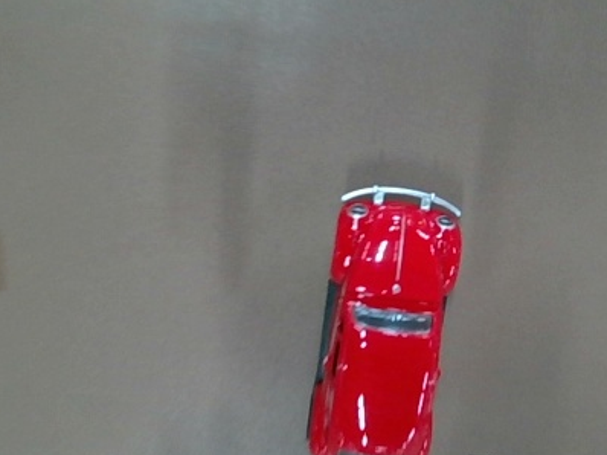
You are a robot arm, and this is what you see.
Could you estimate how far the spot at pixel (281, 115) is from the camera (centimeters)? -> 21.8
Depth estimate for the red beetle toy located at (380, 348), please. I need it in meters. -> 0.194
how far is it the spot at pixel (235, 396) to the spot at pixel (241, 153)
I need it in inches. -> 3.7
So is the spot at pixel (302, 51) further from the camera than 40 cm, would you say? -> No
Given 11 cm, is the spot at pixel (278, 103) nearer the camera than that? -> No
